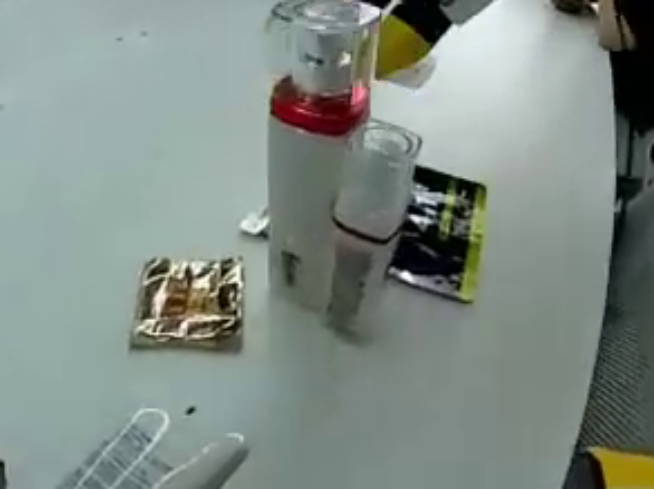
The width across the small gold foil sachet works out to sixty-three millimetres.
The width across the small white bottle at x=378, y=175 works out to twenty-nine millimetres.
Weighing the small white bottle at x=378, y=175 against the small gold foil sachet for camera distance, the nearer is the small white bottle.
The distance between the lens and the tall bottle at x=329, y=34 is one hundred sixty-seven millimetres.
